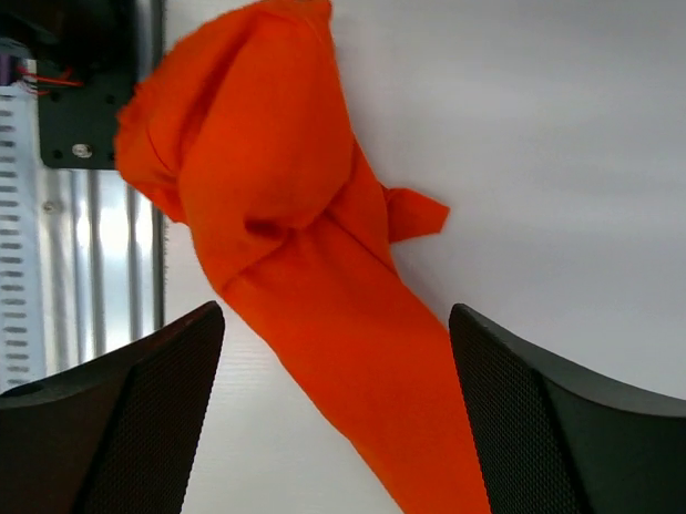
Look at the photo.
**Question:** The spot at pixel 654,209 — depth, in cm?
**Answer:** roughly 32.5 cm

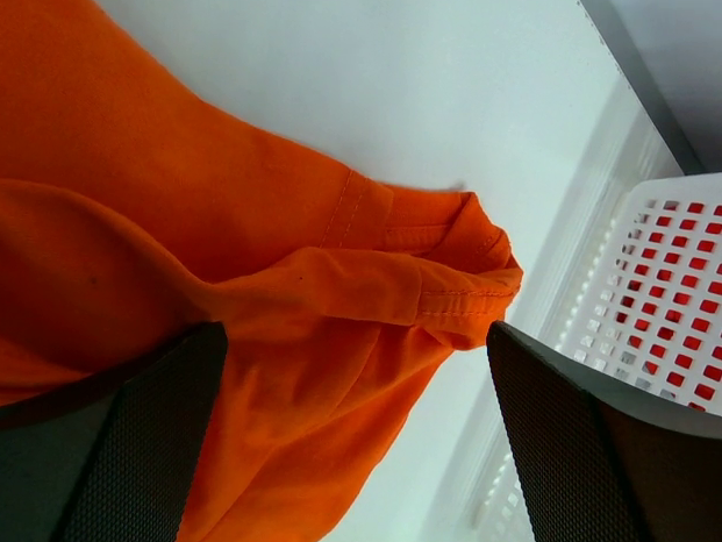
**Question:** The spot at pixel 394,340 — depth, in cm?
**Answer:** roughly 17.0 cm

